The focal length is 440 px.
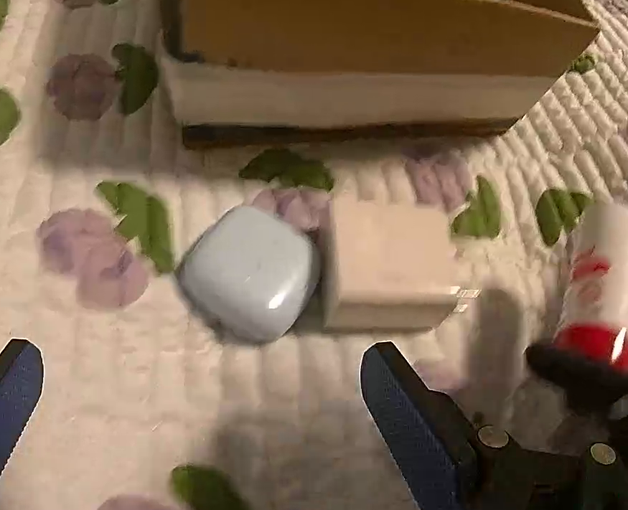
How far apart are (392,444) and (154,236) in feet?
0.416

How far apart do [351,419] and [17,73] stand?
24.2cm

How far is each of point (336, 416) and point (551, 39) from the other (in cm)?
19.9

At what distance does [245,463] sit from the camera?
0.484 ft

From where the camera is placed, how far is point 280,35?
0.149 metres

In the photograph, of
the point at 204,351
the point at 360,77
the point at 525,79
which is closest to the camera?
the point at 204,351

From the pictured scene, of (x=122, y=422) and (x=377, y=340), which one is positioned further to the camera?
(x=377, y=340)

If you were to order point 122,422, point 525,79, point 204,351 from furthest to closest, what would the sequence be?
point 525,79, point 204,351, point 122,422

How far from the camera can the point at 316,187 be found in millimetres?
219

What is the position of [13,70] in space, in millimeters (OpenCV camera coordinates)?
(-162, -104, 187)

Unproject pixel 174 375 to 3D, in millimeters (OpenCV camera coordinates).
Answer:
(-49, 45, 152)

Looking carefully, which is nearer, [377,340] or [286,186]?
[377,340]

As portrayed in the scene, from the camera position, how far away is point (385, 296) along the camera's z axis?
165 millimetres

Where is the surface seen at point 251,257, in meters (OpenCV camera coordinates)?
(-0.024, 0.001, 0.171)

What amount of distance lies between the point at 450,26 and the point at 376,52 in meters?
0.035

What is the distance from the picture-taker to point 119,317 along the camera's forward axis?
14.4 centimetres

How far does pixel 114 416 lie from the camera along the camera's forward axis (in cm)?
13.0

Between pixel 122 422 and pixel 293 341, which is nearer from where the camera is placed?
pixel 122 422

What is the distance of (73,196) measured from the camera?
0.165 meters

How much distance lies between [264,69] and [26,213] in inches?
4.45

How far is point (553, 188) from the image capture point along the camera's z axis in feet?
0.818

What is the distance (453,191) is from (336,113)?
0.080 metres

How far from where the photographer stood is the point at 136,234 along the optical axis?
0.170 m
